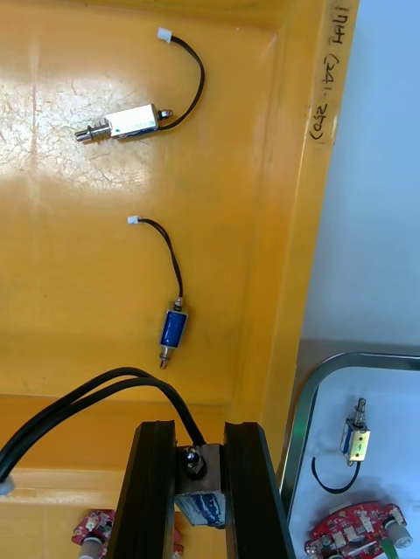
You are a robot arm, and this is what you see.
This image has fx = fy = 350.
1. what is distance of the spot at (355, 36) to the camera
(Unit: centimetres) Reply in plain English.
Seen from the camera, the spot at (355, 36) lies at a depth of 22.0 cm.
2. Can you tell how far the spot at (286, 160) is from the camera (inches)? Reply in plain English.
The camera is separated from the spot at (286, 160) by 7.4 in.
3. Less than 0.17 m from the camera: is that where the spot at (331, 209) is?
No
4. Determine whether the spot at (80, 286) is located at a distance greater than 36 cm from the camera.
No
